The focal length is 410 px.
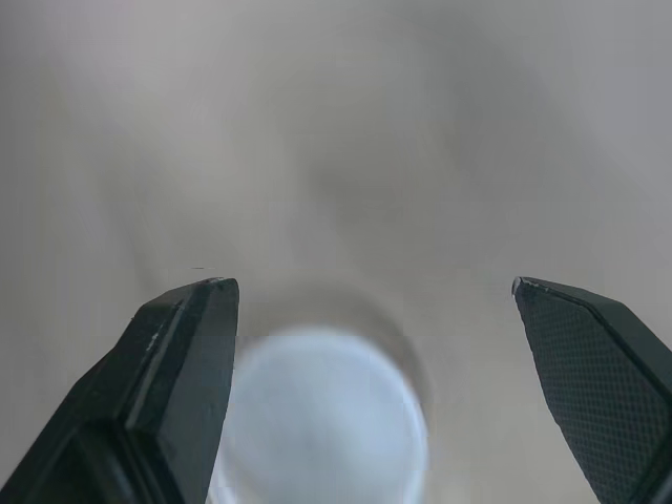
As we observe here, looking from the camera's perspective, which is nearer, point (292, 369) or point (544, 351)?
point (544, 351)

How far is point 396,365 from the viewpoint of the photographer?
11.5 centimetres

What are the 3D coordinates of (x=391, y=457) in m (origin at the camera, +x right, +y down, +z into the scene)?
(0.014, 0.053, 0.108)

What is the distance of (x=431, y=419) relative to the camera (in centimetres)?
10.8

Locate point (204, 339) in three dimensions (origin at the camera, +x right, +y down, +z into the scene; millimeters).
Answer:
(-23, 15, 72)

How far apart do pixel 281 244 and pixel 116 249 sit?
0.05 meters

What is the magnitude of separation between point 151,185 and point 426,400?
0.351 ft

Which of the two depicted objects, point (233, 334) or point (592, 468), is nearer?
point (592, 468)

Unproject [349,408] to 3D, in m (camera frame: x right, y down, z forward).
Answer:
(0.003, 0.043, 0.113)

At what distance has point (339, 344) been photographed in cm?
11.8

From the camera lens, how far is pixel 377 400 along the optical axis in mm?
113

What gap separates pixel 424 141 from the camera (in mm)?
135

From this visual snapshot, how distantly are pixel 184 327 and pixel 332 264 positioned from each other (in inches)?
2.44

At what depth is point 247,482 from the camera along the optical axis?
108mm

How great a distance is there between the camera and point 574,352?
0.251 feet

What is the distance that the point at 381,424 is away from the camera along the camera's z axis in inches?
4.39

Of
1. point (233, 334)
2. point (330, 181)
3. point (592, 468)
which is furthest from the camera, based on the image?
point (330, 181)

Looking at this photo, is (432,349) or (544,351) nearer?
(544,351)

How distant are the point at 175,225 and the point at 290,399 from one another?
0.06 meters

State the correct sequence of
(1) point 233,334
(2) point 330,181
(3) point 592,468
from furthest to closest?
(2) point 330,181, (1) point 233,334, (3) point 592,468

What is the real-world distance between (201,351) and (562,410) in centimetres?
7.1

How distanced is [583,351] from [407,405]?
0.167 ft

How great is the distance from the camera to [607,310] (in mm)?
74
